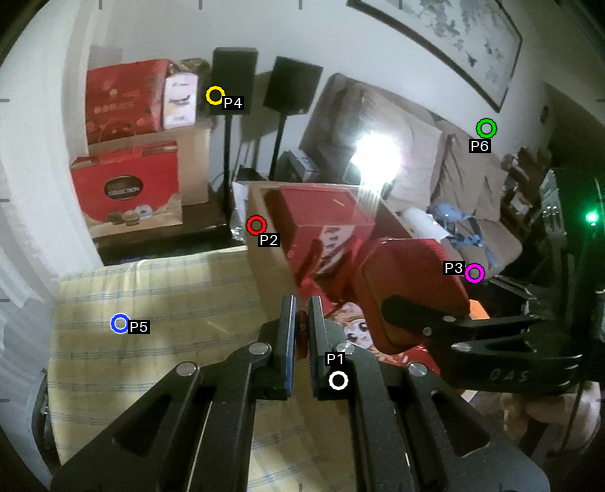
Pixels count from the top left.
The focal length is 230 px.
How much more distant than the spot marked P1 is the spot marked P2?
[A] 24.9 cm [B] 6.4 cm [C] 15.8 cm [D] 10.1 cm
A
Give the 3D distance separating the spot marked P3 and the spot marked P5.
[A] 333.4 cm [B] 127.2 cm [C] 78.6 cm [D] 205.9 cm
B
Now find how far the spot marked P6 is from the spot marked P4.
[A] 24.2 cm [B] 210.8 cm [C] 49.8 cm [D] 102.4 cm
B
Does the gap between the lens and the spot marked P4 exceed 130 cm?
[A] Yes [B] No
B
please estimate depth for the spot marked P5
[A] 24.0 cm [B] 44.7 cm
A
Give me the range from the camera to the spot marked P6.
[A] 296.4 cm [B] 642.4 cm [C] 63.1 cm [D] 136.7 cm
D
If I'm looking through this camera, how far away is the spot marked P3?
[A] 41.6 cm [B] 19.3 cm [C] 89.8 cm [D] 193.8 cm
C
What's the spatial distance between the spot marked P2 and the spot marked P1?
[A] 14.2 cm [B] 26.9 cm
B
